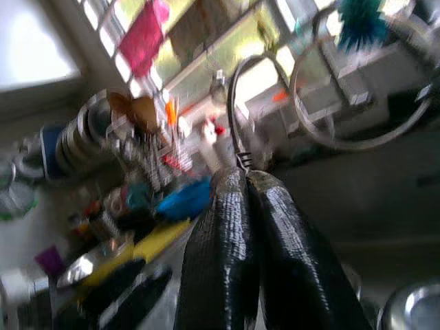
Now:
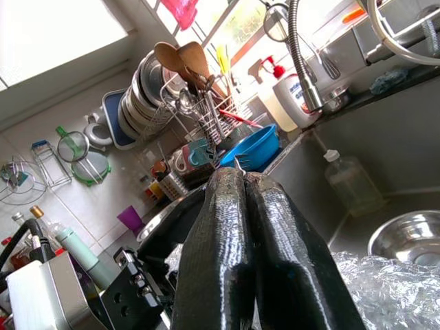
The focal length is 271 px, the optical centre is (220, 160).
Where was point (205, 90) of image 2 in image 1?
[151, 138]
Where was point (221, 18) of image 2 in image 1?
[174, 78]
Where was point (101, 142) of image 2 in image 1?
[30, 174]
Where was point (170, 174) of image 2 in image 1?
[104, 215]
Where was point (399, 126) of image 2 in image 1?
[311, 190]
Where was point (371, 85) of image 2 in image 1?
[291, 154]
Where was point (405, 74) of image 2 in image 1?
[315, 150]
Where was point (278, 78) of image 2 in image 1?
[217, 136]
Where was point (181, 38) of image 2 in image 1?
[133, 86]
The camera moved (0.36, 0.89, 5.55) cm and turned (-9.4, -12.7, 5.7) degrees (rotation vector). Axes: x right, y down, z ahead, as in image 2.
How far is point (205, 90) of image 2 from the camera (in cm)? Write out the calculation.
Match in image 1: (151, 138)
Lens distortion: small
Without the rotation = (151, 138) rotated by (9.4, 12.7, -5.7) degrees = (208, 98)
Parallax in y = 98 - 90 = 8 px, too small to triangulate
Estimated depth ~ 74.5 cm
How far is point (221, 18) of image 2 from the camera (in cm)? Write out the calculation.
Match in image 1: (174, 78)
Lens distortion: small
Without the rotation = (174, 78) rotated by (9.4, 12.7, -5.7) degrees = (223, 31)
Parallax in y = 31 - 18 = 13 px
Pixels from centre = 31 - 160 = -129 px
Depth = (focal length * move down - pixels from centre * move ahead) / parallax = (271 * 0.89 - (-129) * 5.55) / 13 = (241.19 - (-715.95)) / 13 = 957.14 / 13 = 73.6 cm
